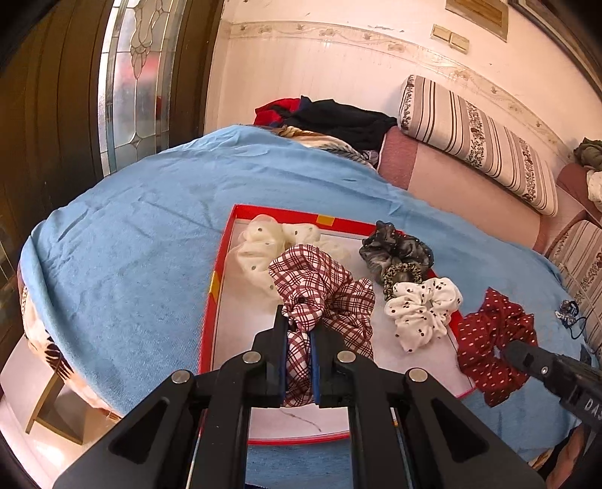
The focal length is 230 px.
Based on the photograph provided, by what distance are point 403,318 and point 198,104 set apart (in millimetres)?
1209

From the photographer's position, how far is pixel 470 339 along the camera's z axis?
0.130m

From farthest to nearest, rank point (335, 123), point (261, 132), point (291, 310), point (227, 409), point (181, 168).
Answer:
point (335, 123) > point (261, 132) > point (181, 168) > point (291, 310) > point (227, 409)

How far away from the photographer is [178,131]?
2.857 feet

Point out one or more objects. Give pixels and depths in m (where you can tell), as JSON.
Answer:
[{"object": "small dark hair accessory", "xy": [568, 312]}, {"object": "red-rimmed tray", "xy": [211, 301], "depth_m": 0.179}, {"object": "white dotted scrunchie", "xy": [421, 308], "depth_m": 0.201}, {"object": "blue bedspread", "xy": [132, 244], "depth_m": 0.233}, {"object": "leopard-print scrunchie", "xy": [403, 272], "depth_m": 0.253}, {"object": "plaid scrunchie", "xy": [320, 286], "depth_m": 0.118}]

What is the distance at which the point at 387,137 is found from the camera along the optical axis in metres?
0.699

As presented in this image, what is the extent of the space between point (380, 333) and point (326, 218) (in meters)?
0.177

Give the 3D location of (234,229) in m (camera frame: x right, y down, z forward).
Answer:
(-0.084, -0.030, 0.293)

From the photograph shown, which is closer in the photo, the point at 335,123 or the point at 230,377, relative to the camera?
the point at 230,377

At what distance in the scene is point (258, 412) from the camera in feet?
0.456

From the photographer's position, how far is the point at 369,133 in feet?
2.386

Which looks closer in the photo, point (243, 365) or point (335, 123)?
point (243, 365)

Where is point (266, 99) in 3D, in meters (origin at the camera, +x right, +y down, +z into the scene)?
(-0.158, -0.734, 0.932)

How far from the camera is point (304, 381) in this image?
0.091 metres

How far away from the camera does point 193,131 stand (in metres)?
0.971

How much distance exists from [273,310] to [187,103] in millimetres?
1096

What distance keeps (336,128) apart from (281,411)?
0.822m

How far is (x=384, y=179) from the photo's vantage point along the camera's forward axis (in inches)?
25.83
